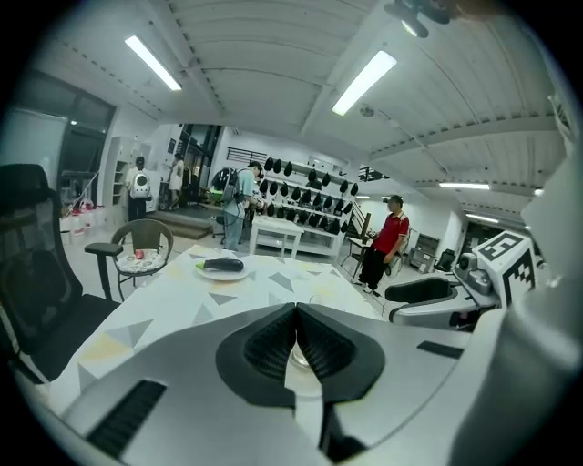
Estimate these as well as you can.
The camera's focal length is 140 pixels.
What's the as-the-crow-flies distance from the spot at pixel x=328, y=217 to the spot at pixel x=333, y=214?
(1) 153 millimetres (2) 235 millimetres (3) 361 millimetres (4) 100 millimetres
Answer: (1)
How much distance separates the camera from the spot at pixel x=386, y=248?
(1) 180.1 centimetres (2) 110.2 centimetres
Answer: (1)
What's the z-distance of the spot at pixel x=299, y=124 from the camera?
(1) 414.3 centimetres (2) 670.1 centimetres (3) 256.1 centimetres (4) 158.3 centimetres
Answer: (3)
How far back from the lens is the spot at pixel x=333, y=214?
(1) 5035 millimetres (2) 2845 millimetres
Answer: (2)
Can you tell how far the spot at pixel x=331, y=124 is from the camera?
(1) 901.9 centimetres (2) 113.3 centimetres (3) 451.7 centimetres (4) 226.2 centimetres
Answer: (4)
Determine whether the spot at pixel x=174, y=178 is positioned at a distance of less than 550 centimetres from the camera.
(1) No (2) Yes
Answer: (2)
